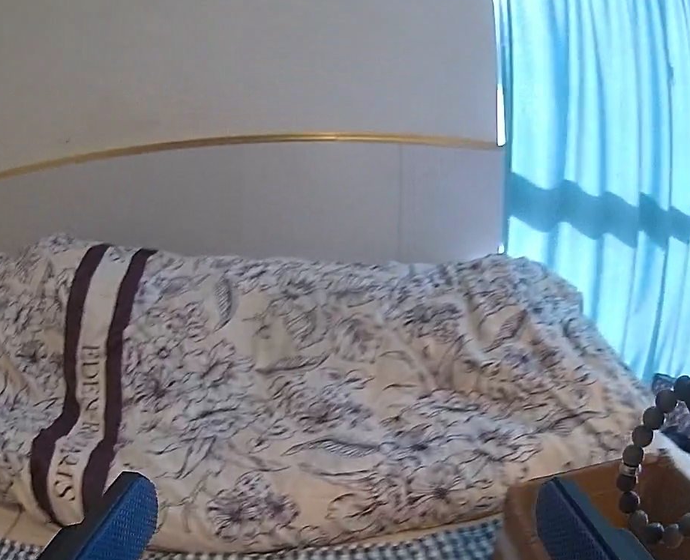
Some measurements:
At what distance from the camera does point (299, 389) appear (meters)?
0.74

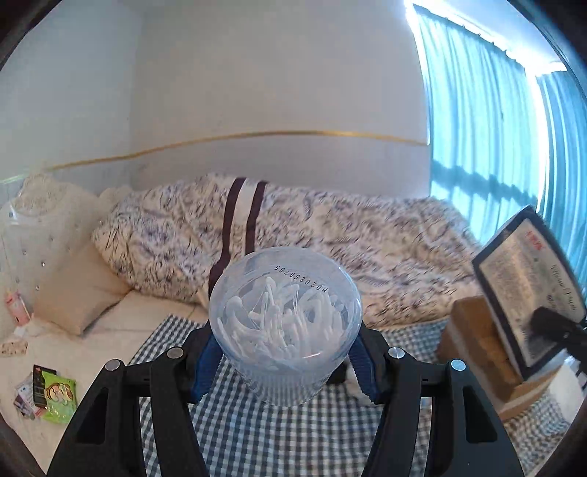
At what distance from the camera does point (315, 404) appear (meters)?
0.36

